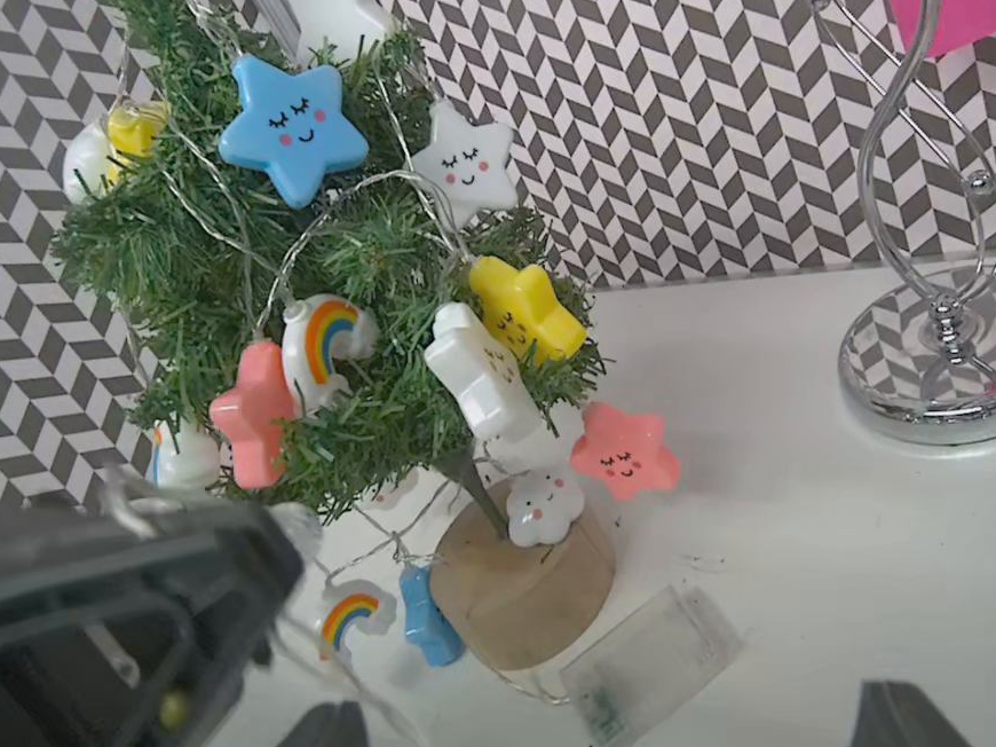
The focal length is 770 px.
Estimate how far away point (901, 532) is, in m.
0.401
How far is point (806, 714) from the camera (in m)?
0.347
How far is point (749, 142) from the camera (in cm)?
62.8
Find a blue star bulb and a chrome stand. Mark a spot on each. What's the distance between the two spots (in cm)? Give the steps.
Blue star bulb: pixel (290, 133), depth ≈ 32.2 cm
Chrome stand: pixel (969, 352), depth ≈ 46.2 cm
Offset across the image ≈ 37.7 cm
Depth offset = 46.2 - 32.2 = 14.0 cm
Distance = √(offset across the image² + depth offset²) = √(37.7² + 14.0²) = 40.2 cm
